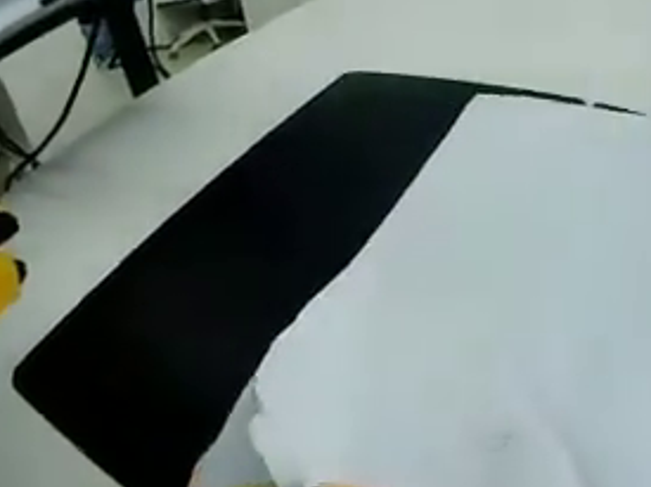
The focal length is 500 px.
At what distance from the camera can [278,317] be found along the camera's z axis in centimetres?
19.1

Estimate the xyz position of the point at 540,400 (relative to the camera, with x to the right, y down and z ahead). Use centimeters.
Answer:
(6.7, 4.7, 13.8)

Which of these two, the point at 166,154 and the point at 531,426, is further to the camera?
the point at 166,154

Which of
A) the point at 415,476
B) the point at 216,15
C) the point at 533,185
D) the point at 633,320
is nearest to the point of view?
the point at 415,476

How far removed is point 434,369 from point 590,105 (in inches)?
9.27

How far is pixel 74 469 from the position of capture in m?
0.15

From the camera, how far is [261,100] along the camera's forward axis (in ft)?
1.20

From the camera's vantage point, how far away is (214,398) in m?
0.17

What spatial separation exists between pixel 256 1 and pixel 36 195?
2.57 meters

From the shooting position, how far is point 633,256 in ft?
0.57

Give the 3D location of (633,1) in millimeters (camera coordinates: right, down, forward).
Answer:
(409, -324, 511)

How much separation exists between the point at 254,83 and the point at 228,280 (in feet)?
0.78

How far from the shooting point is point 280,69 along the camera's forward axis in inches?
16.19

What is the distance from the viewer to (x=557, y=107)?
285 mm

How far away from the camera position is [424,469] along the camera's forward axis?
0.13 metres

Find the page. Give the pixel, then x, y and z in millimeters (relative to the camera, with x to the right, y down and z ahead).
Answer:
[574,334], at (86, 30, 154)

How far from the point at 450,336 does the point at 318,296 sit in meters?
0.06

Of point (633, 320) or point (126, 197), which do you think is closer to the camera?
point (633, 320)
